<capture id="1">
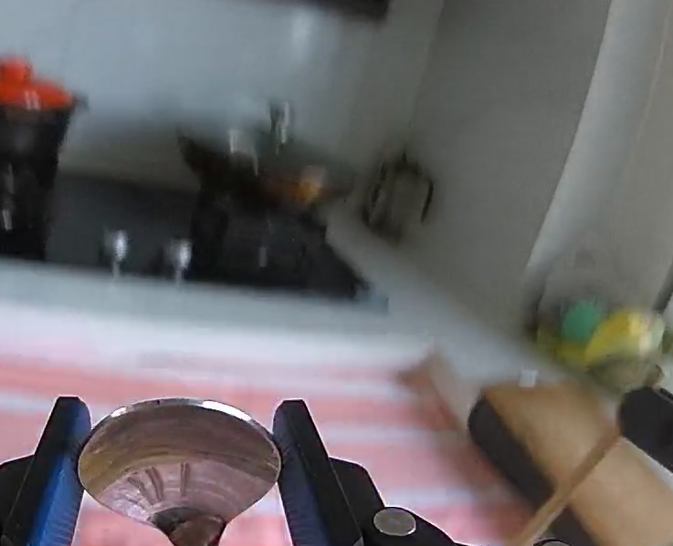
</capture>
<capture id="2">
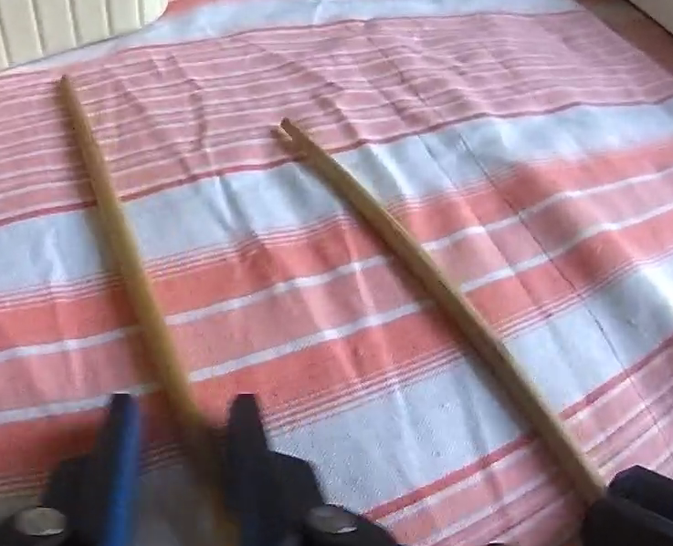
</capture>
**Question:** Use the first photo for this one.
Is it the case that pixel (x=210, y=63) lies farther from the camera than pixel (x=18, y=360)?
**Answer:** Yes

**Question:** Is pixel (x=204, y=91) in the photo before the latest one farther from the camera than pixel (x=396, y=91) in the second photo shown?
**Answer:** Yes

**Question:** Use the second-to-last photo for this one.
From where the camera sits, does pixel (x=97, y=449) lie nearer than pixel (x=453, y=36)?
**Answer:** Yes

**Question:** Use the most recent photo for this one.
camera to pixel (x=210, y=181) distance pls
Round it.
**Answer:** 7 in

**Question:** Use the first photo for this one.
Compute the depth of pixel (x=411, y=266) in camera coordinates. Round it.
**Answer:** 44 in

